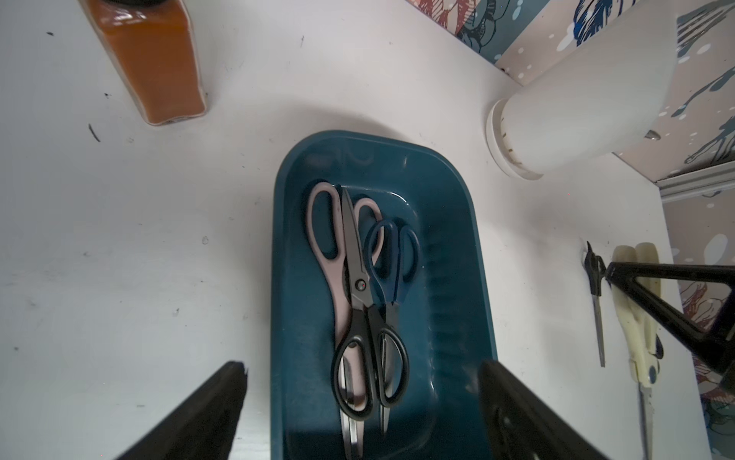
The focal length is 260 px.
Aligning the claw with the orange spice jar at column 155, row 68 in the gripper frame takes 5 inches to the left and 4 inches up.
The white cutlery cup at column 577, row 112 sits 13 inches from the gripper's fingertips.
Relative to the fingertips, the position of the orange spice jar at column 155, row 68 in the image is higher.
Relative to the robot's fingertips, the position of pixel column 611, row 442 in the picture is lower.
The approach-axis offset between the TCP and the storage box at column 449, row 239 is 6 inches.
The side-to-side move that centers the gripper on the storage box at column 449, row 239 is 3 inches to the right.
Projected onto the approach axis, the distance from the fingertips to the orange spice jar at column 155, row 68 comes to 4 inches.
